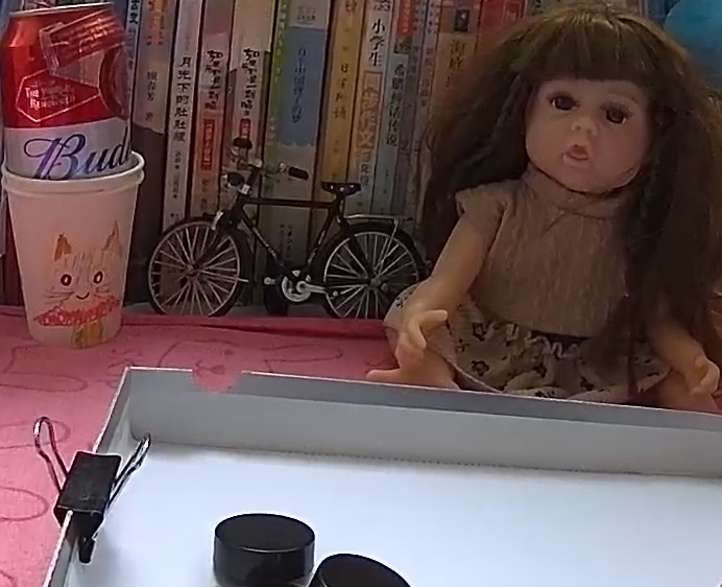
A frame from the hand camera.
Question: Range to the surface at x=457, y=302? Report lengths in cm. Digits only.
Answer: 41.7

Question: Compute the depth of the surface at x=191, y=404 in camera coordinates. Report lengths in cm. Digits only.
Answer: 31.6

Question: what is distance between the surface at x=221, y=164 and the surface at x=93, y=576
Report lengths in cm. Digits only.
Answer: 30.9

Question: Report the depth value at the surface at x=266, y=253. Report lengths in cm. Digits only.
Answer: 47.9

